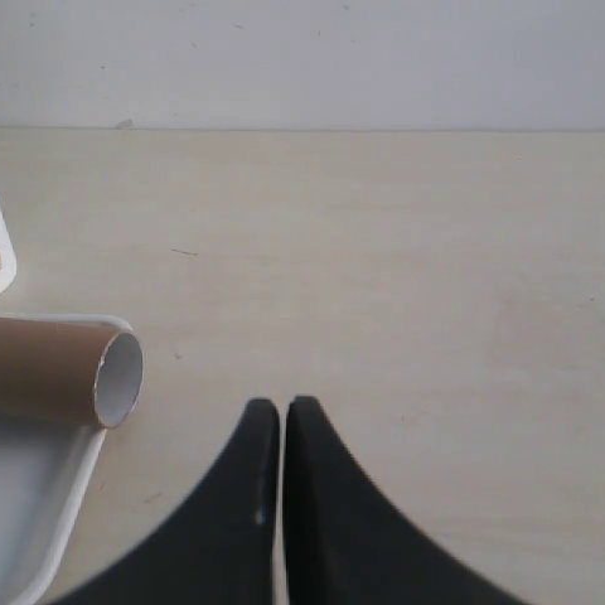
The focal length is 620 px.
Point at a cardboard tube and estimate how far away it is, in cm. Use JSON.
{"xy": [58, 372], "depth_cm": 29.7}
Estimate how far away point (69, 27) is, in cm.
61.1
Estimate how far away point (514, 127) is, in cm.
63.9
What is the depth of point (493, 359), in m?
0.377
